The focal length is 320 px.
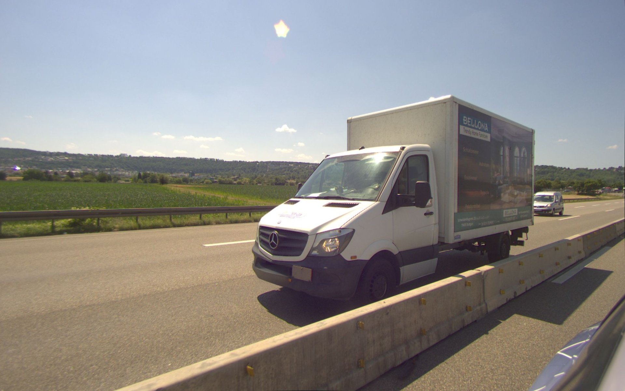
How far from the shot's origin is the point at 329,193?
536 centimetres

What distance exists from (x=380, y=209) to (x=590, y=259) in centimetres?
655

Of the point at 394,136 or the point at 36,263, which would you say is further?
the point at 36,263

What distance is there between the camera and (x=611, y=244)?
31.7 feet

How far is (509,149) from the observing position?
650cm

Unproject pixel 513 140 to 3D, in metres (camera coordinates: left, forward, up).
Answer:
(-4.24, 6.68, 1.02)

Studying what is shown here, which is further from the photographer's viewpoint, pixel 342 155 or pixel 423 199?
pixel 342 155

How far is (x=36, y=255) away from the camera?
24.4 ft

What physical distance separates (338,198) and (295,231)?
0.80 m

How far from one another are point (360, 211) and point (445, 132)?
2.27 meters

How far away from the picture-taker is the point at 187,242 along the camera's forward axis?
949 centimetres

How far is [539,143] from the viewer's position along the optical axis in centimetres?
774

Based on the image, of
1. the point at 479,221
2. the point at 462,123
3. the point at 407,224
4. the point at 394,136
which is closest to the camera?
the point at 407,224

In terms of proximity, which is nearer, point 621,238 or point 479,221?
point 479,221

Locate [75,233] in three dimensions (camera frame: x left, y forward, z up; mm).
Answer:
(7861, 10915, -1363)

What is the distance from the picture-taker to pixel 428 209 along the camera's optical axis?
481 centimetres

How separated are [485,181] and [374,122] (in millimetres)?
2279

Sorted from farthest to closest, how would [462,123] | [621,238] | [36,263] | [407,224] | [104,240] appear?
[621,238] → [104,240] → [36,263] → [462,123] → [407,224]

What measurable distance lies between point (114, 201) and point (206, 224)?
36002 mm

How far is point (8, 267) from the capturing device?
6.30 meters

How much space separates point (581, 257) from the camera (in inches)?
289

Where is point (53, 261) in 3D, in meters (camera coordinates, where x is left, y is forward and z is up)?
(5.37, 6.80, -1.41)

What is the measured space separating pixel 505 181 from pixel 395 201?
133 inches
